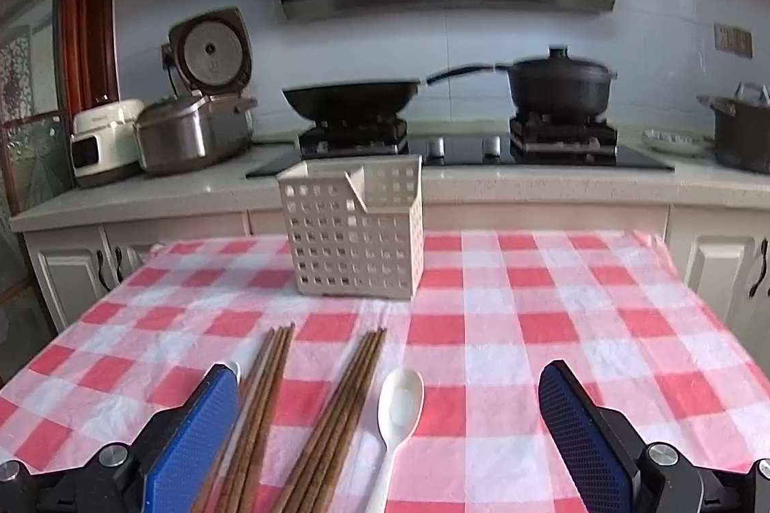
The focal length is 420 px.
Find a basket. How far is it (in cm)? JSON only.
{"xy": [351, 212], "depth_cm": 43.6}
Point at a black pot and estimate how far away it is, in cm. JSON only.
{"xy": [558, 86], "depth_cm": 72.4}
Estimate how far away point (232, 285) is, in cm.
53.7
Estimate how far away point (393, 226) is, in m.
0.43
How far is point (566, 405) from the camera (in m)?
0.10
